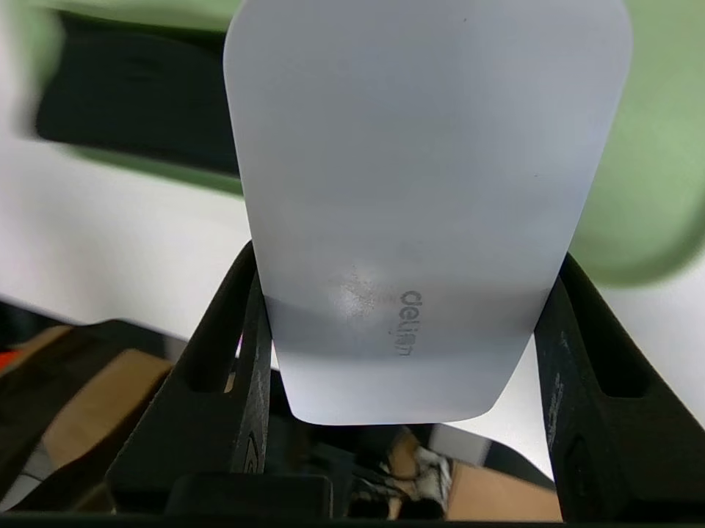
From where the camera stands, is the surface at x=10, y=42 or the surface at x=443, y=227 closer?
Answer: The surface at x=443, y=227.
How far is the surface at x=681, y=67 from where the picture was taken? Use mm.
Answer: About 198 mm from the camera.
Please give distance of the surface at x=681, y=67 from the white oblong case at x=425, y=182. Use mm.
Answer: Estimated: 173 mm.
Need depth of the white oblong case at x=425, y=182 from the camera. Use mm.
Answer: About 97 mm from the camera.
